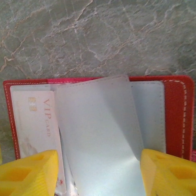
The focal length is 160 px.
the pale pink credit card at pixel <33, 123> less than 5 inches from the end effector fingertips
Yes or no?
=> yes
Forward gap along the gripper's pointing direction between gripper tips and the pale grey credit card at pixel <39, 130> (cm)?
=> 4.5 centimetres
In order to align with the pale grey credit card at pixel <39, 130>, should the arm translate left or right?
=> left
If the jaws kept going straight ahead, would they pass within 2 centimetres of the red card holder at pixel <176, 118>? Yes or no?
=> no
